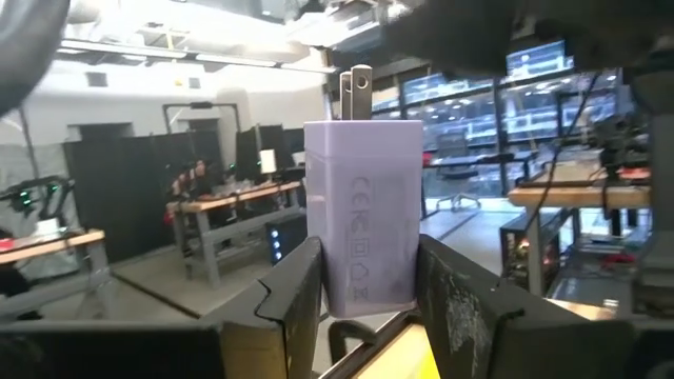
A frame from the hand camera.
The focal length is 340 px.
**Question:** Which one is closer up, point (241, 17) or point (313, 317)?
**Answer:** point (313, 317)

**Question:** Check whether the distance from the camera to the pale lilac plug-in charger block located at (363, 212) is below 0.07 metres. Answer yes or no.
**Answer:** no

**Question:** Point (178, 292) — depth, in m? Round it.
**Answer:** approximately 3.2 metres

